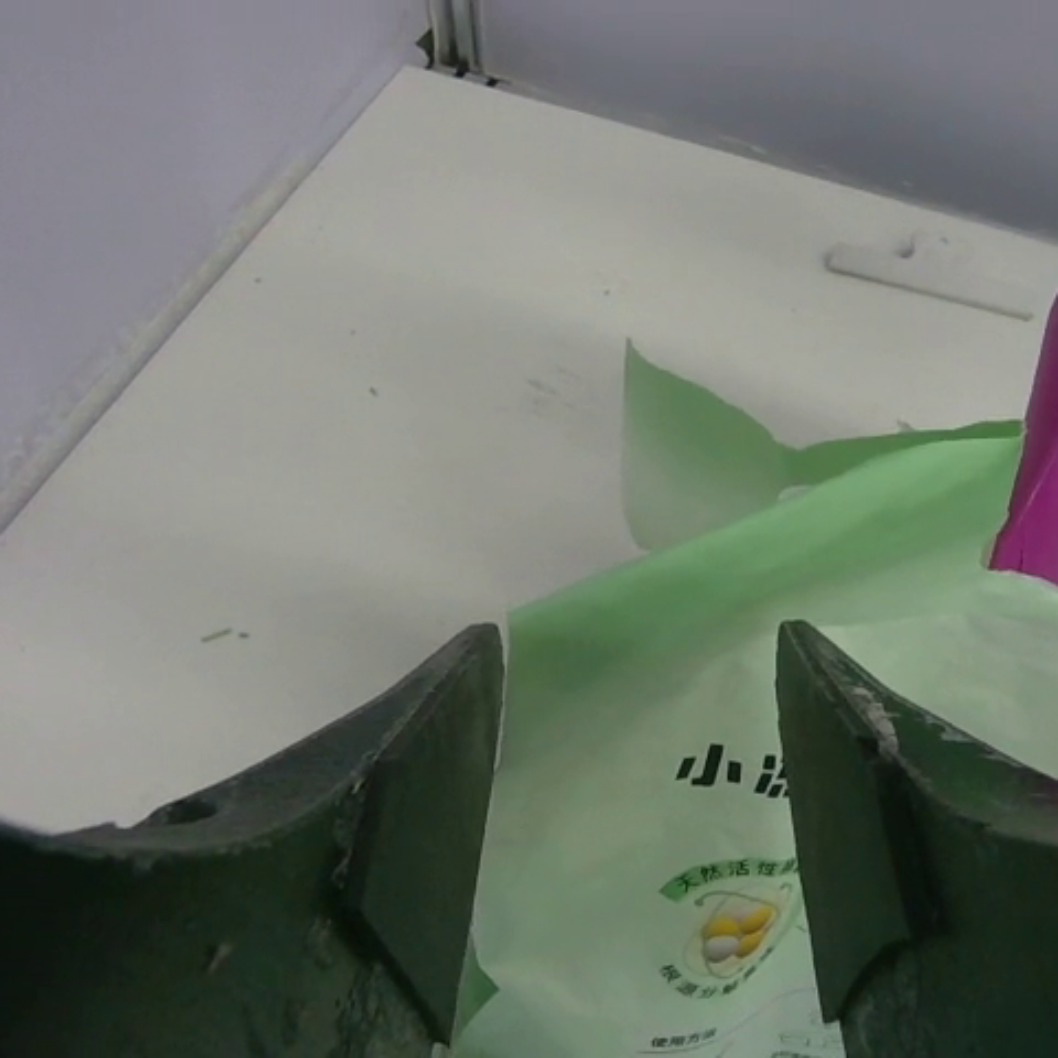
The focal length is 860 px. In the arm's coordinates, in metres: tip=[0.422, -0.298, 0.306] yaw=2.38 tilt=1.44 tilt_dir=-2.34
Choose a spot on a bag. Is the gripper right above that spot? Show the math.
Bag: at (638, 924)
Where the gripper would land: (631, 686)
Error right in the picture ≈ 0.003 m
Error up in the picture ≈ -0.035 m
Picture right, in the arm's axes = (cos(yaw), sin(yaw)) = (cos(2.38), sin(2.38)) = (-0.724, 0.690)
Picture up, in the arm's axes = (-sin(yaw), cos(yaw)) = (-0.690, -0.724)
Move = error right × picture right + error up × picture up = 0.003 × (-0.724, 0.690) + (-0.035) × (-0.690, -0.724) = (0.022, 0.027) m
New position = tip + move = (0.422, -0.298) + (0.022, 0.027) = (0.444, -0.271) m
Distance to move = √(0.022² + 0.027²) = 0.035 m
Lined up (within 0.02 m)? 0.035 ≥ 0.02, so no
